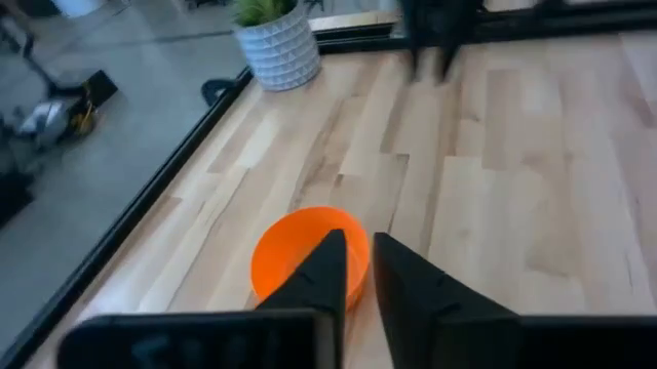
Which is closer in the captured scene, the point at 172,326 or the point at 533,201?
the point at 172,326

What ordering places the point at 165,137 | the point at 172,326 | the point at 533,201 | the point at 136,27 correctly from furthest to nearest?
the point at 136,27 → the point at 165,137 → the point at 533,201 → the point at 172,326

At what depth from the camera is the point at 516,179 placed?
1.214 feet

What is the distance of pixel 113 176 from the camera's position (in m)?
2.174

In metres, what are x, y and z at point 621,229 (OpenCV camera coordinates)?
(0.270, 0.039, 0.306)

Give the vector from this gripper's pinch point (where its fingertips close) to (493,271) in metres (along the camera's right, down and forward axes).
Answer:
(0.142, 0.060, 0.201)

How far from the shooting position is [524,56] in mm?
514

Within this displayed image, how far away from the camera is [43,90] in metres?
3.043

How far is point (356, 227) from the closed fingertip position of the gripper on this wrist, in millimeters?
231

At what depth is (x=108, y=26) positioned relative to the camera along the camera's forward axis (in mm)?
4545

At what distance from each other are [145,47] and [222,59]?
54.09 inches

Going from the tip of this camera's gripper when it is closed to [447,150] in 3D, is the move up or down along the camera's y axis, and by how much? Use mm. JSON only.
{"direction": "up", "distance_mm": 67}

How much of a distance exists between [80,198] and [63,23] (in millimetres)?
4342

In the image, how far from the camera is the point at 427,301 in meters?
0.063

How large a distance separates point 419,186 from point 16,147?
3.447m

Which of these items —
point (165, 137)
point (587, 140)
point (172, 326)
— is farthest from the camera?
point (165, 137)

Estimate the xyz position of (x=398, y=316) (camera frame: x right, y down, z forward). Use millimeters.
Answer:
(16, 30, 78)

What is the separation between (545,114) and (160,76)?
3.367 m

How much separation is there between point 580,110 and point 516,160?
11.9cm

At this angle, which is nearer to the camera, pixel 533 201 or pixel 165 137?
pixel 533 201

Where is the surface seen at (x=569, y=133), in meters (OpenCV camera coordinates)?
(0.284, -0.064, 0.394)

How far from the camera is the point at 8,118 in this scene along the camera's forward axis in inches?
110.39

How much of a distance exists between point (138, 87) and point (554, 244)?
11.447ft

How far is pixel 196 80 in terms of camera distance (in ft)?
9.233

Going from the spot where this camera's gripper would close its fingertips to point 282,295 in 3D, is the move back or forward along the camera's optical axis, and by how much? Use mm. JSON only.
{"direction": "back", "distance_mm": 45}

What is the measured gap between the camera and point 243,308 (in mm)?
350

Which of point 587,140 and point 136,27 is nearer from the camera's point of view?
point 587,140
